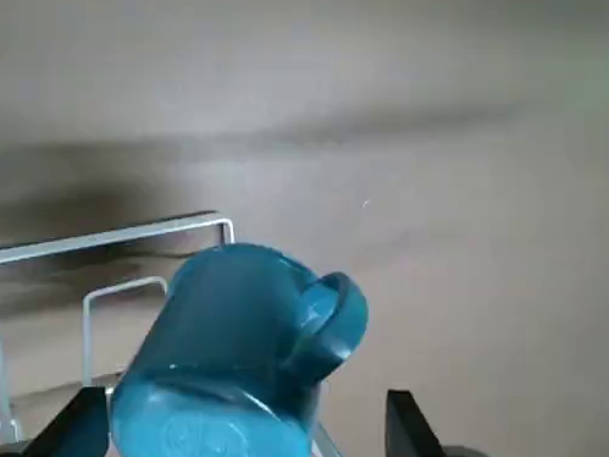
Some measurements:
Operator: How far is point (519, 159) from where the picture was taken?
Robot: Maybe 15.5 in.
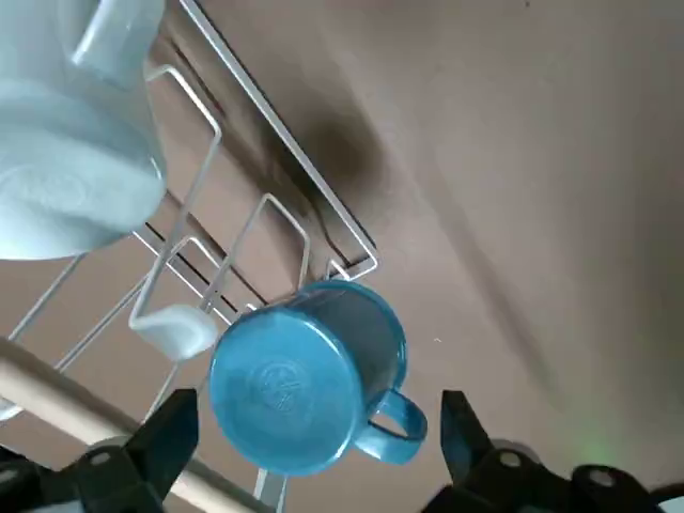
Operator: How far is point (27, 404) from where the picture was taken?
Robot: Maybe 4.9 in.
